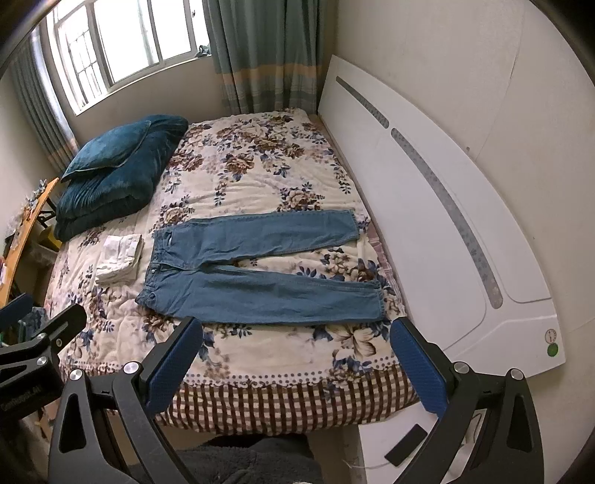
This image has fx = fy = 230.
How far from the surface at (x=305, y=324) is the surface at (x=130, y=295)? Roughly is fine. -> About 669 mm.
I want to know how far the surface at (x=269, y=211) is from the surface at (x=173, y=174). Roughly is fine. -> About 626 mm.
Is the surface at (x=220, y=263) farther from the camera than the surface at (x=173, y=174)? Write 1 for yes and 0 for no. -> 0
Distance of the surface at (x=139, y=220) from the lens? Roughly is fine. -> About 898 mm.
